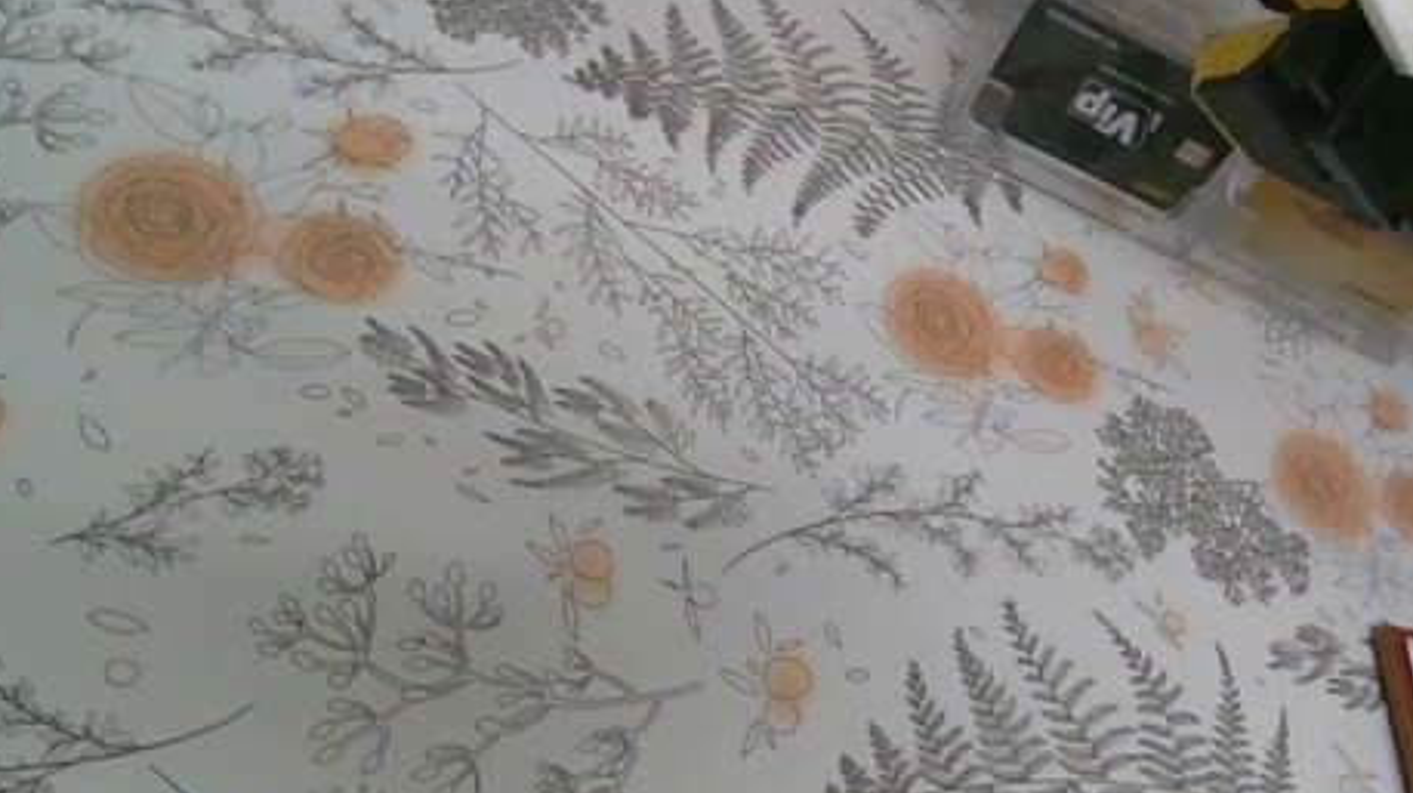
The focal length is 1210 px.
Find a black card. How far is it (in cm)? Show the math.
Pixel: (1099, 103)
Opposite edges: (999, 52), (1221, 160)
Span in the image = sqrt((1221 - 999)^2 + (160 - 52)^2) = 247 px
Physical span ≈ 8.6 cm
Distance = focal length * physical span / span in the image = 1210 * 8.6 / 247 = 42.1 cm
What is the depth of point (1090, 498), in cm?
37.3
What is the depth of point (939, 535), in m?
0.35
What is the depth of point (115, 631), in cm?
25.4
